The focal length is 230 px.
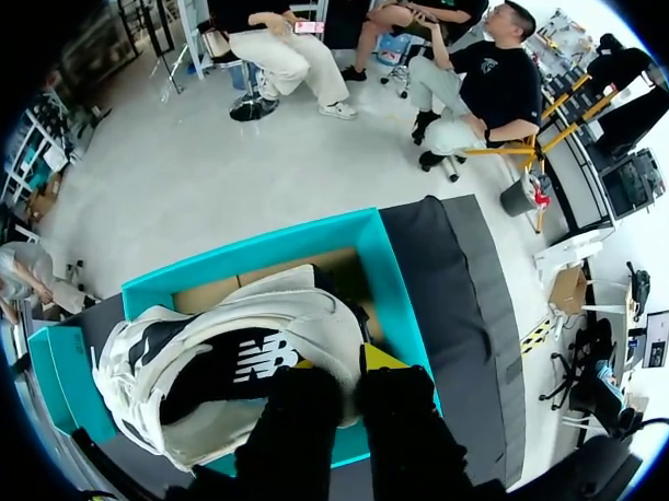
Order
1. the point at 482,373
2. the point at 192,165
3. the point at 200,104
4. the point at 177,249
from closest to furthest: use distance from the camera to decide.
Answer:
the point at 482,373, the point at 177,249, the point at 192,165, the point at 200,104

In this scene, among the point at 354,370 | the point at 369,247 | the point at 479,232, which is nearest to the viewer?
the point at 354,370

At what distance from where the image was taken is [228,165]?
1287mm

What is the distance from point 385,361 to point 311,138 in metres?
1.518

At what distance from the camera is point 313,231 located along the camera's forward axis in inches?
10.82

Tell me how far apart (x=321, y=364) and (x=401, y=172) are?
4.796ft

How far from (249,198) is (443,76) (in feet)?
4.307

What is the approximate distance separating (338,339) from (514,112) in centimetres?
113.8

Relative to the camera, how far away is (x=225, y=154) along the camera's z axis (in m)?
1.306

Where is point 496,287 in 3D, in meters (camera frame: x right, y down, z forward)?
(0.358, 0.079, 0.415)

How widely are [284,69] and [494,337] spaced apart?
136.0 cm

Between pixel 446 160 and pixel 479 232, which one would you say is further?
pixel 446 160

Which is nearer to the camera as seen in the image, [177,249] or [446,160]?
[177,249]

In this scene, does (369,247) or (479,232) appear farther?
(479,232)

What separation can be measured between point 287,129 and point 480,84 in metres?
1.207

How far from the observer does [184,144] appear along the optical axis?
1312 mm

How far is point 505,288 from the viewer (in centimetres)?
41.6

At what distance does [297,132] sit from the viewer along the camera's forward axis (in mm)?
1383

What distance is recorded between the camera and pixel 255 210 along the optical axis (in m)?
1.229

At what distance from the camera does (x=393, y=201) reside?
4.309 feet

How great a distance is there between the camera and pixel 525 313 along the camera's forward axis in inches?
48.05

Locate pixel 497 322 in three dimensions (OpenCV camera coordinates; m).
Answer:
(0.355, 0.155, 0.393)

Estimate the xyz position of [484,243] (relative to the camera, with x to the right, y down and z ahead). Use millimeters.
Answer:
(334, -19, 437)
